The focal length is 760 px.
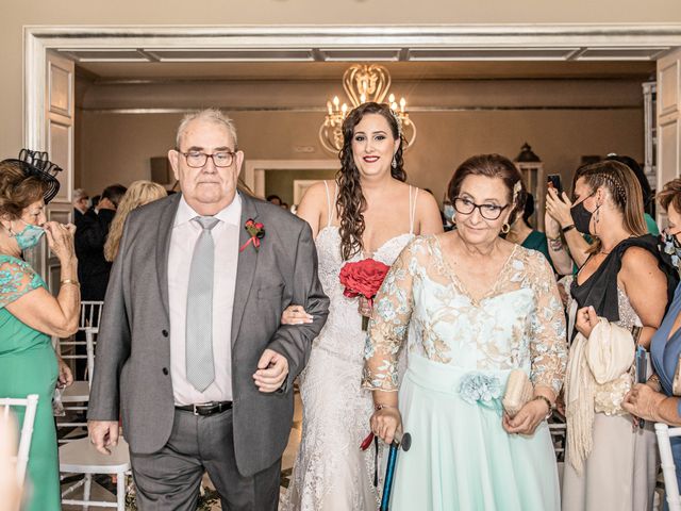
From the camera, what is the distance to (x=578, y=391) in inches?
112

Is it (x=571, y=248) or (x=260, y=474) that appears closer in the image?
(x=260, y=474)

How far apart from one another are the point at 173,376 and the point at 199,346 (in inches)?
5.5

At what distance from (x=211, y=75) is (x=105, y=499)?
7655 millimetres

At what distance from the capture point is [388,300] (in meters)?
2.57

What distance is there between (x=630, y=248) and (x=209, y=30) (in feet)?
11.3

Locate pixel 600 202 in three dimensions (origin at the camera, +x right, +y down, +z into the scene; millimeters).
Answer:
(1057, -214, 3096)

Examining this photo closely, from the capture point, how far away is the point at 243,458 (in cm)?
249

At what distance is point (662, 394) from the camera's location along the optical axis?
2.54 metres

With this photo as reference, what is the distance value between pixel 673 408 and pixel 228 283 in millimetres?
1483

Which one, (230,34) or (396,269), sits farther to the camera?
(230,34)

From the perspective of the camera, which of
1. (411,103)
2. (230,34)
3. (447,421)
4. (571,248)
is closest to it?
(447,421)

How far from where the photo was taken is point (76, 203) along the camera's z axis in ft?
24.2

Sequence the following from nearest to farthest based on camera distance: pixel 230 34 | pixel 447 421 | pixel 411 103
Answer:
pixel 447 421
pixel 230 34
pixel 411 103

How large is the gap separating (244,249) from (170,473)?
0.78m

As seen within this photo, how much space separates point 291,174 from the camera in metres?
11.9

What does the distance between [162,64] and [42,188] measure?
293 inches

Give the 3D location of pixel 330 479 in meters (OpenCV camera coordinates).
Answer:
(-0.04, 0.93, 3.15)

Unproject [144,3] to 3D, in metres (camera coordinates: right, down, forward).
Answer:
(-1.36, -1.74, 5.26)

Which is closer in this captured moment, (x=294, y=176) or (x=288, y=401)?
(x=288, y=401)

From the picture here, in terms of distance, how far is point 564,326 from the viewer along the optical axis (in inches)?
100

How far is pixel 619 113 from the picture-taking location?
37.6 feet

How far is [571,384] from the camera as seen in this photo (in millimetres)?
2883
